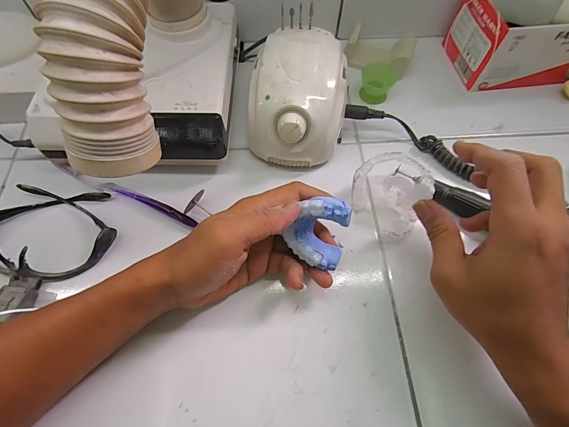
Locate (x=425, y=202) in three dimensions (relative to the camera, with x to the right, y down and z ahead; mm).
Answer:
(118, -9, 265)

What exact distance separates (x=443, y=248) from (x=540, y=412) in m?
0.119

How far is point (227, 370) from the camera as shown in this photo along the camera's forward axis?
0.270m

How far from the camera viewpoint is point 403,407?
262mm

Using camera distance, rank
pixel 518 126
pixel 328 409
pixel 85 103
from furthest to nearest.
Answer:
1. pixel 518 126
2. pixel 328 409
3. pixel 85 103

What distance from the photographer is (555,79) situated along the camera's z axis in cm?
41.7

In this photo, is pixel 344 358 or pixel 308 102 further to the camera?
pixel 308 102

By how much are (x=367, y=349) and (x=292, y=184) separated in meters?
0.158

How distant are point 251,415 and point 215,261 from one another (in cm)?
13.4

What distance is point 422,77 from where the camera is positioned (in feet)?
1.422

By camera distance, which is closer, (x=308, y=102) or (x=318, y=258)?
(x=318, y=258)

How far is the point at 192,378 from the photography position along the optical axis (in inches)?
10.51

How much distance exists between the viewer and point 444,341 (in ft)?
0.919

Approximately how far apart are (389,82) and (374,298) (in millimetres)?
272

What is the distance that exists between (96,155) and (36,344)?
13.8 cm

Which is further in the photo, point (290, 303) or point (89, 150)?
point (290, 303)

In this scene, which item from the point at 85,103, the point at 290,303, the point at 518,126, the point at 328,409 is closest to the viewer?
the point at 85,103

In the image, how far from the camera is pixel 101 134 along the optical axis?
0.207 meters

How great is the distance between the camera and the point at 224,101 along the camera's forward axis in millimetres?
330

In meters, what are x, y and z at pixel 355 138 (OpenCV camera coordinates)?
(0.086, -0.091, 0.387)

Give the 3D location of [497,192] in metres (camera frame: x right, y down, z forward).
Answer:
(0.145, -0.014, 0.217)

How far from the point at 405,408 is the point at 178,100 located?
347 millimetres

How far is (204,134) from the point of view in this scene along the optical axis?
315 mm
